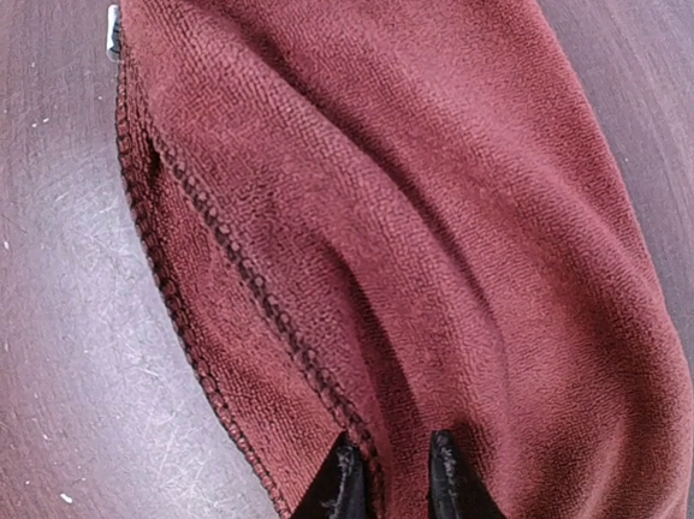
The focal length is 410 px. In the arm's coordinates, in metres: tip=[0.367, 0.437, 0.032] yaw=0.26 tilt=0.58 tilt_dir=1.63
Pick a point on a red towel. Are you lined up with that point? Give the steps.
Red towel: at (389, 226)
Where the gripper would land: (393, 437)
Gap right in the image ≈ -0.001 m
Gap up in the image ≈ 0.056 m
Image right, in the arm's axes = (cos(yaw), sin(yaw)) = (cos(0.26), sin(0.26)) = (0.966, 0.257)
Image up, in the arm's axes = (-sin(yaw), cos(yaw)) = (-0.257, 0.966)
Move = gap right · image right + gap up · image up = -0.001 · (0.966, 0.257) + 0.056 · (-0.257, 0.966) = (-0.015, 0.054) m
Goal = tip + move = (0.367, 0.437) + (-0.015, 0.054) = (0.352, 0.491) m
Distance to move = √((-0.015)² + 0.054²) = 0.056 m
Lined up (within 0.02 m)? 0.056 ≥ 0.02, so no
